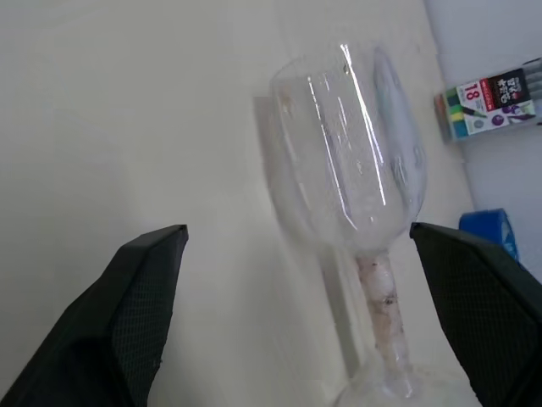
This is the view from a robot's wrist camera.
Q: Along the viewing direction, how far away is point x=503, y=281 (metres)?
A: ~0.064 metres
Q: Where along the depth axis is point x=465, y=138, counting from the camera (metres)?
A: ~0.423 metres
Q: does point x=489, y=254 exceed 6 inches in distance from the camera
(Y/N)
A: N
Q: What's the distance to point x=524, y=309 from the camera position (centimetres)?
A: ~5.9 centimetres
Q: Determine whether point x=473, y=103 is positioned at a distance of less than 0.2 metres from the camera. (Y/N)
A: N
